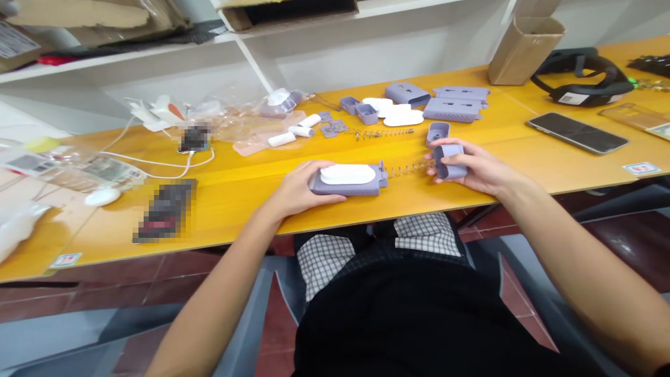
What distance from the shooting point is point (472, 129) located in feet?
1.416

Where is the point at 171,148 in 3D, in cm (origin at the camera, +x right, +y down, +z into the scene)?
(-44.3, -14.6, 60.3)

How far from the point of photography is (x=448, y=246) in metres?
0.447

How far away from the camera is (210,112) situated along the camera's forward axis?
0.648m

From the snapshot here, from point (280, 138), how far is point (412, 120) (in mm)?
324

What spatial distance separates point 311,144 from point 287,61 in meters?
0.571

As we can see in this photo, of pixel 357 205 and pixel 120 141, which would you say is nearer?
pixel 357 205

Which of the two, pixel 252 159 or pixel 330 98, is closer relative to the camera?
pixel 252 159

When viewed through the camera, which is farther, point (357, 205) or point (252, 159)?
point (252, 159)

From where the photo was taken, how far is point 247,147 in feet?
1.654

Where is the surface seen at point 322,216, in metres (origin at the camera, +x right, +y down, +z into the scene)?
(-0.020, 0.064, 0.373)

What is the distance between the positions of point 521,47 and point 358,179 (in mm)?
553

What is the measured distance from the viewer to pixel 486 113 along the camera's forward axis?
45.6cm

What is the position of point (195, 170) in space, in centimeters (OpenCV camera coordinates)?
(-32.6, -5.9, 52.3)

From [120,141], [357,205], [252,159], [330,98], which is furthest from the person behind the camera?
[120,141]

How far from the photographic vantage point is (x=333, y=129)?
50.8 cm

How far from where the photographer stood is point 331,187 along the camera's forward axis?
1.179 feet

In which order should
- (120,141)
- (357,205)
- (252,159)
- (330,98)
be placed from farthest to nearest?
(120,141), (330,98), (252,159), (357,205)

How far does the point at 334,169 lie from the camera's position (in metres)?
0.357

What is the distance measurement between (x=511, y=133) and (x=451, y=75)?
33.9 centimetres

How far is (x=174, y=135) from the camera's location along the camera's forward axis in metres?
0.629

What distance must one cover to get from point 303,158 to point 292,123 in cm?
14.8

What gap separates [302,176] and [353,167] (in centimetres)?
8.8
